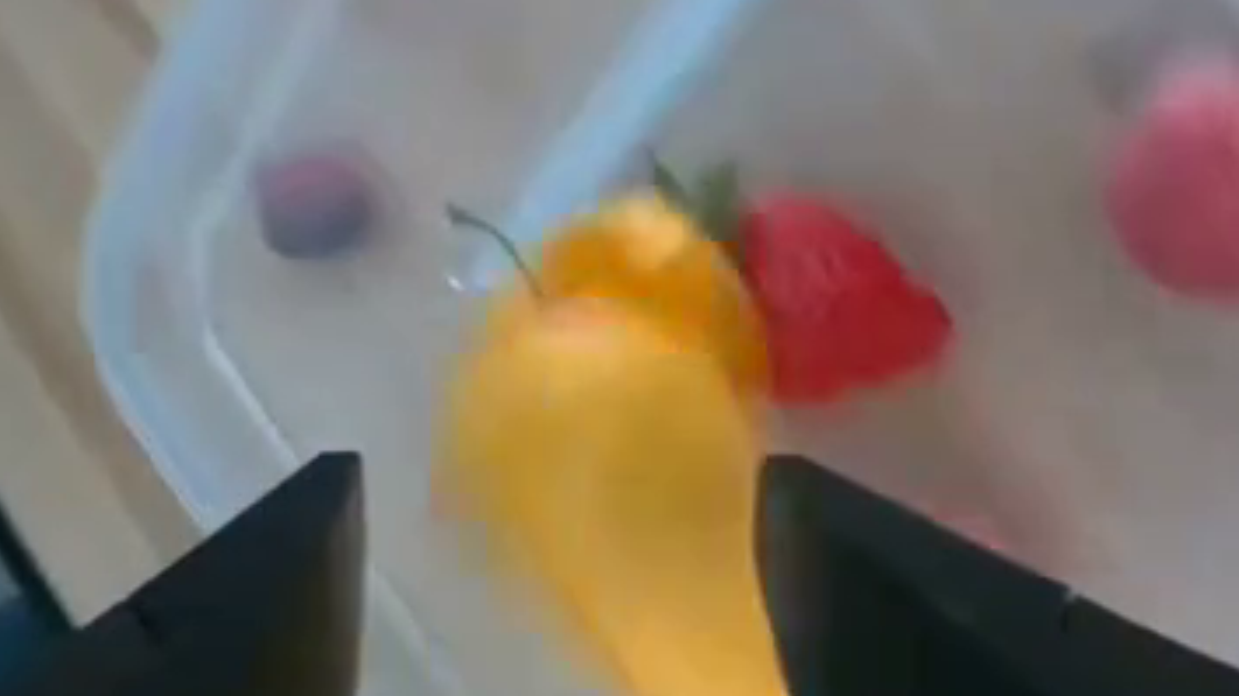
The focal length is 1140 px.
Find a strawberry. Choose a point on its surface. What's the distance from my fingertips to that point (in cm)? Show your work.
Where the fingertips would meet: pixel (599, 507), depth ≈ 10.9 cm
Strawberry: pixel (855, 323), depth ≈ 18.1 cm
Ahead = object depth - fingertip depth = 18.1 - 10.9 = 7.2 cm
Right of the fingertips ≈ 4.8 cm
Down from the fingertips ≈ -1.7 cm
Straight-line distance = √(ahead² + right² + down²) = √(7.2² + 4.8² + (-1.7)²) = 8.8 cm
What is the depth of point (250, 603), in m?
0.074
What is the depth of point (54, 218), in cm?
33.4
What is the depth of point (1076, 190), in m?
0.164
